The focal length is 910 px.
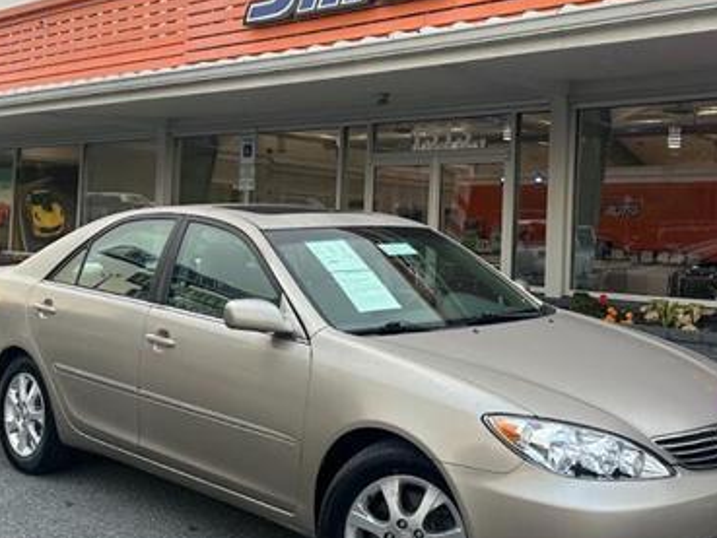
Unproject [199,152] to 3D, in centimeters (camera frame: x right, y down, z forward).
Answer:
(-216, -159, 1247)

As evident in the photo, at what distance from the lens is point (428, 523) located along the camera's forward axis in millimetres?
3300

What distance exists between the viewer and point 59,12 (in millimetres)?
15641

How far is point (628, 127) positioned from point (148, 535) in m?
5.77

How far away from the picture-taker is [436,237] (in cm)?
485

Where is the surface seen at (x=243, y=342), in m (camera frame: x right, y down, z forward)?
(-0.48, 0.31, 3.95)

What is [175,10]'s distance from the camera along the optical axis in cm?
1351

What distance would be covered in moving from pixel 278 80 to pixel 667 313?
4118mm

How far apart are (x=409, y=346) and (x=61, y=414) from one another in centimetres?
229

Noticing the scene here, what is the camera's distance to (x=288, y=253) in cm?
415

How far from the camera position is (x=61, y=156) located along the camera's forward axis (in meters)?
14.7

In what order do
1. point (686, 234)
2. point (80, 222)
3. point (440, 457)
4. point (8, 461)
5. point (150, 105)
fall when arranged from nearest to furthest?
point (440, 457) < point (8, 461) < point (686, 234) < point (150, 105) < point (80, 222)

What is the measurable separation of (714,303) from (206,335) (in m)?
5.11

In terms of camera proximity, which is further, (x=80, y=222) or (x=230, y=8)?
(x=80, y=222)

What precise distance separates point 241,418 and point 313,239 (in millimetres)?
913

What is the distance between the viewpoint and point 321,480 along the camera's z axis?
363 cm

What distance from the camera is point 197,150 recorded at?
12495 mm

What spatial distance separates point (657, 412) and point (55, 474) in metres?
3.45

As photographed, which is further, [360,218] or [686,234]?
[686,234]

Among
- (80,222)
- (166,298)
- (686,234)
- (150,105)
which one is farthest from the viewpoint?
(80,222)

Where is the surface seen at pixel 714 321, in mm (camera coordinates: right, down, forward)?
(2941, 435, 7455)

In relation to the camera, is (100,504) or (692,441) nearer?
(692,441)

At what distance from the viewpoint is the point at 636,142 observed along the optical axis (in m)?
8.24
